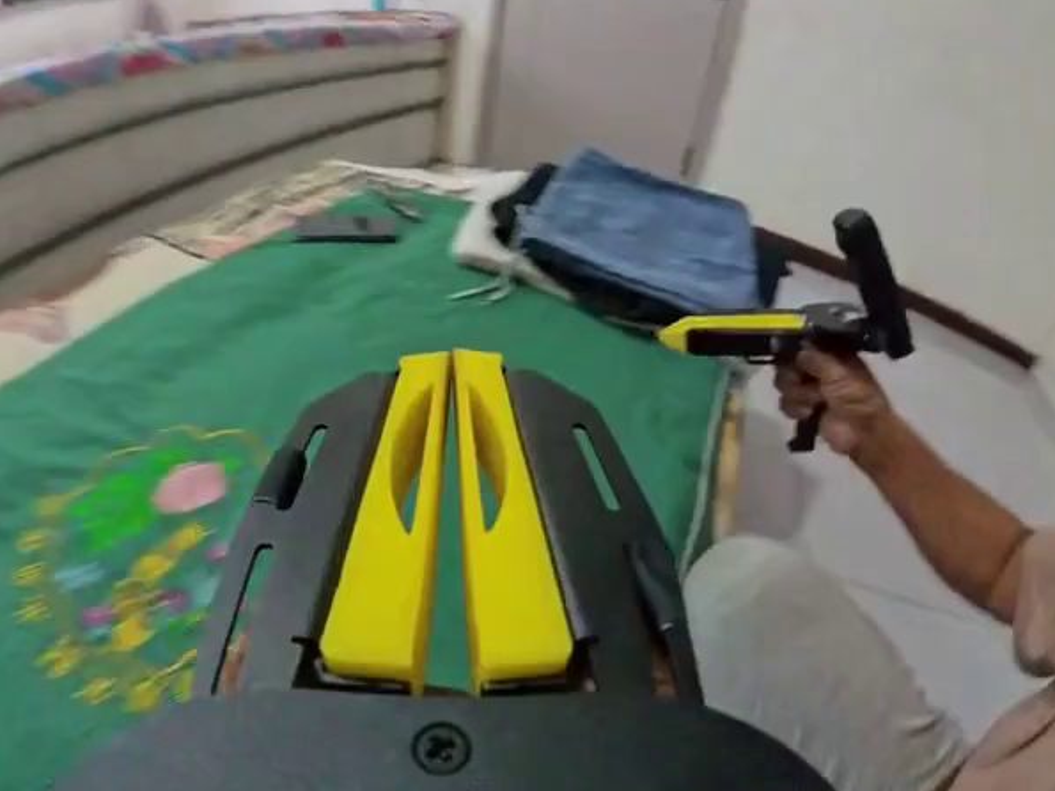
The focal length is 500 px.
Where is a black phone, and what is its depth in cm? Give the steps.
Position in the image: (320, 229)
Edge pixels: (296, 227), (398, 227)
Span in the image = 398 - 296 = 102 px
Actual span ≈ 18.5 cm
Distance from the camera = focal length * actual span / span in the image = 500 * 18.5 / 102 = 90.7 cm
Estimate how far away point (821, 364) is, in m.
0.309
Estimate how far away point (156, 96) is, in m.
1.123
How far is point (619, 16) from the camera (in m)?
1.936
